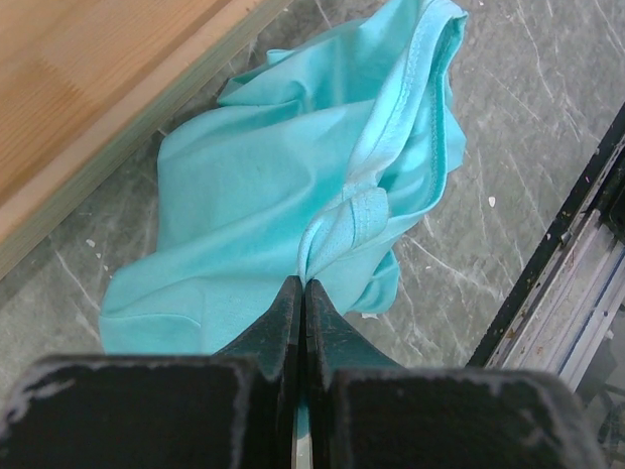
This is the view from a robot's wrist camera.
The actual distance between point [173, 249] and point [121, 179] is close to 94 mm.
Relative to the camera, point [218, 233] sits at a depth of 256 mm.
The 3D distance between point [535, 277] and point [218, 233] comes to 346 mm.
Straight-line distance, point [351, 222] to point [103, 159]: 204 mm.
